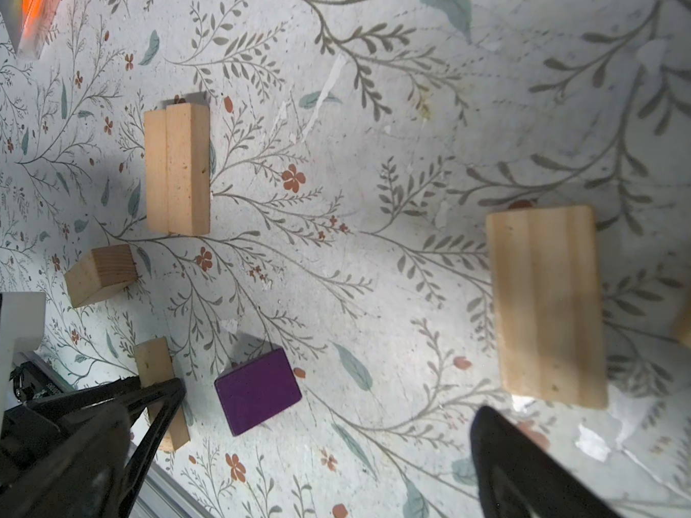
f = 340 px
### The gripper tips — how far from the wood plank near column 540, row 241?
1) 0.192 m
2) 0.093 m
2

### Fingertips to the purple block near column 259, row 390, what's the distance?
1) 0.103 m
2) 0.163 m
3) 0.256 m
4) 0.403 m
1

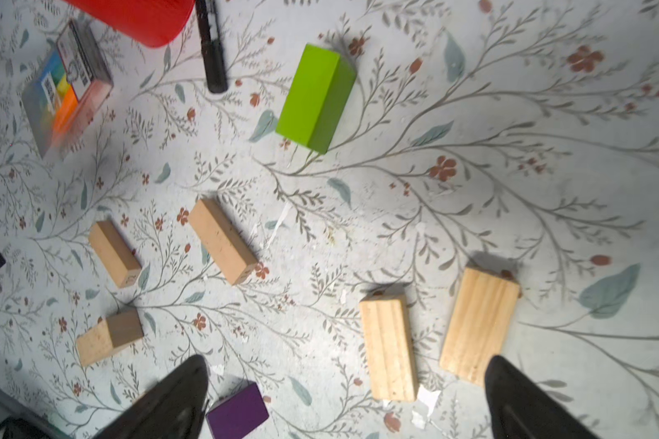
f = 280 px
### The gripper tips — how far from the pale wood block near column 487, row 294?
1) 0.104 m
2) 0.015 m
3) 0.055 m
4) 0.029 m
1

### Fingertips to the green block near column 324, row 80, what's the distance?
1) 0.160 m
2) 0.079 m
1

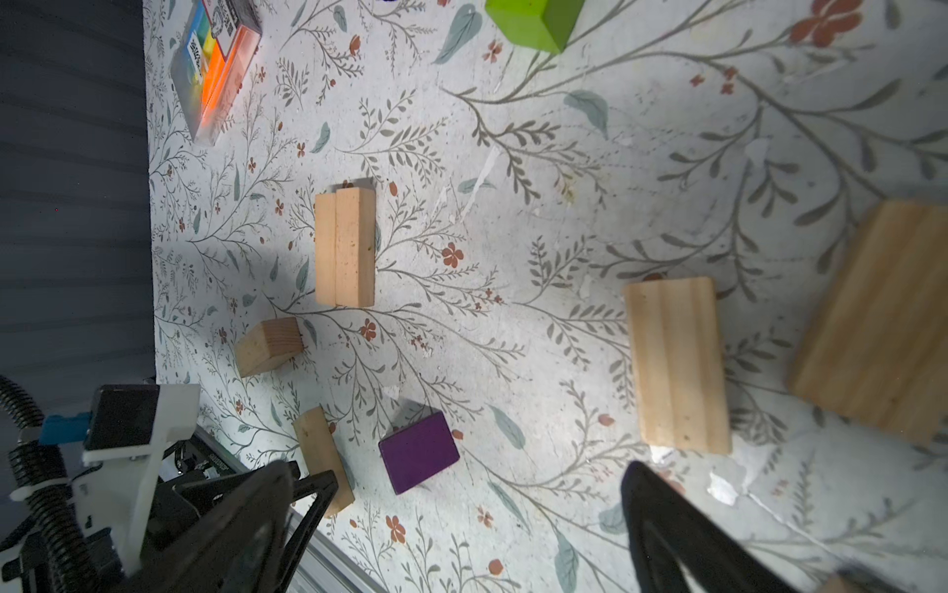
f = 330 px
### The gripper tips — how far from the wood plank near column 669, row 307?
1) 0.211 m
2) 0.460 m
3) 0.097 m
3

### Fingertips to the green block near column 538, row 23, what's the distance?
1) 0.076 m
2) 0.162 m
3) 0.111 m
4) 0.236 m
2

